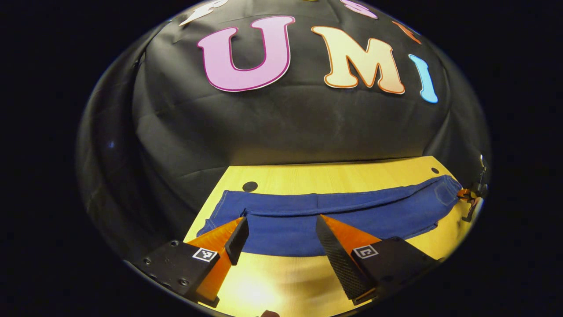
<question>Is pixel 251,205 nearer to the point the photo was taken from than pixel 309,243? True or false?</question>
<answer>false</answer>
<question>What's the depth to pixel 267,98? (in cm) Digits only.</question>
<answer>37.0</answer>
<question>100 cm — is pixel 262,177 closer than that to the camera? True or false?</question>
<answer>true</answer>
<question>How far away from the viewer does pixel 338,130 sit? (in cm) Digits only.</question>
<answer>42.8</answer>
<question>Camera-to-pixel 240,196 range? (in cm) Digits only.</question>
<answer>42.3</answer>
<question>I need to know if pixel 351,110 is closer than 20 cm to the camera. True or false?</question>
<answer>false</answer>
